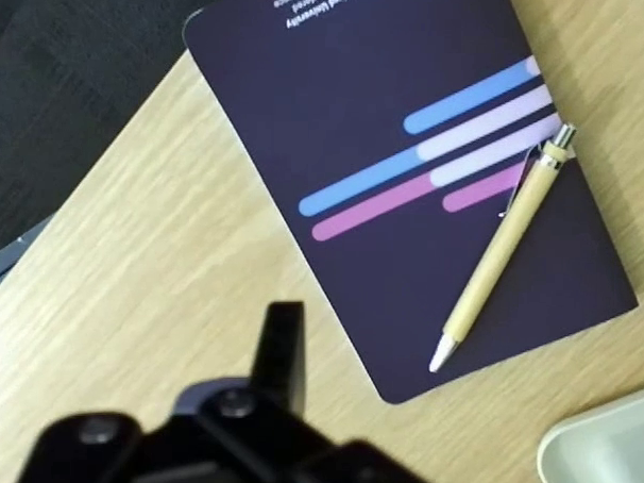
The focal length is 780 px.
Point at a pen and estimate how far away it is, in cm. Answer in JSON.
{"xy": [558, 153], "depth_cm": 34.4}
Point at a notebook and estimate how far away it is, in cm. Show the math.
Position in the image: (363, 54)
Endpoints: (276, 206), (547, 90)
Size in pixels = √((547 - 276)² + (206 - 90)²) = 295 px
True size ≈ 13.5 cm
Depth = focal length · true size / size in pixels = 780 · 13.5 / 295 = 35.7 cm
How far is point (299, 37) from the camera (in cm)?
34.2
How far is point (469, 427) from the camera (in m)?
0.421
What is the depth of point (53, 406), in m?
0.431
